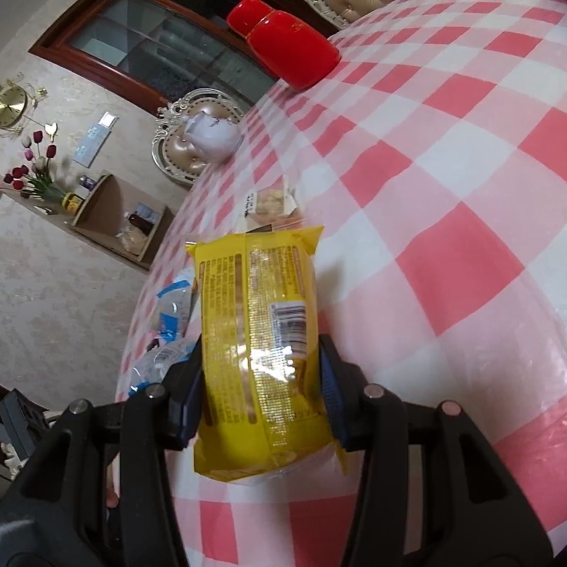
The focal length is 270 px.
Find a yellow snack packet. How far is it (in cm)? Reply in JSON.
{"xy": [262, 416], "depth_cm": 9.5}
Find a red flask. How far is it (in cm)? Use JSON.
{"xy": [294, 50], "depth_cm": 39.1}
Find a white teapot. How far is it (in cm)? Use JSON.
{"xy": [214, 138], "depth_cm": 61.7}
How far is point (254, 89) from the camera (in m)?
1.675
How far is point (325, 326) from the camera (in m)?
0.168
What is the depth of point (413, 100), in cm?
18.6
